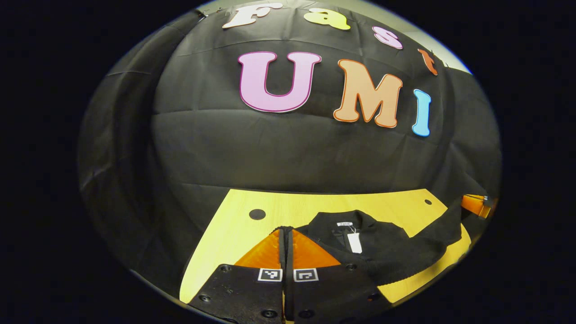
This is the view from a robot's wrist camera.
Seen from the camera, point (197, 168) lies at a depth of 50.6 cm.
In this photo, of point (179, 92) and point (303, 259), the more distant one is point (179, 92).
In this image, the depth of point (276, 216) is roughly 40.5 cm.
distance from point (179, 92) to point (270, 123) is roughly 45.0 cm
